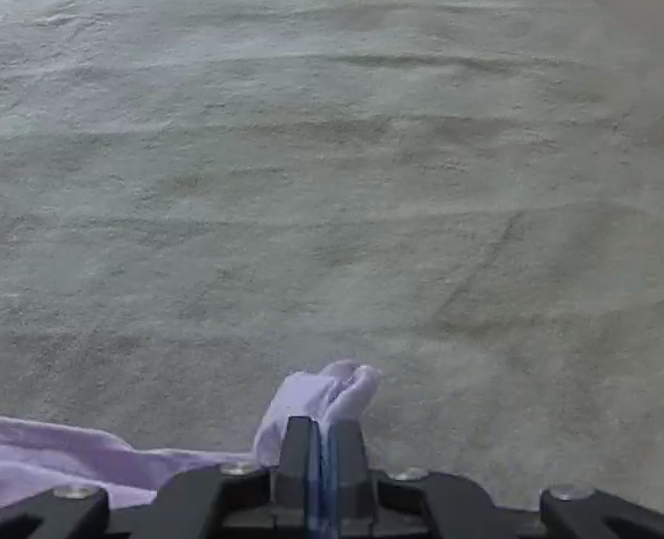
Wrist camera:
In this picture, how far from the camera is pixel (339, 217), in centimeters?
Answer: 30 centimeters
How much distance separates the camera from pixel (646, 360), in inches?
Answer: 10 inches
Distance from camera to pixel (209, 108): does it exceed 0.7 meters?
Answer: no
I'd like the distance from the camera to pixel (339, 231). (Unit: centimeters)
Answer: 29 centimeters
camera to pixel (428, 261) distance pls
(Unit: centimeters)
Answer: 29 centimeters
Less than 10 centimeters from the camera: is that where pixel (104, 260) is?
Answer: no
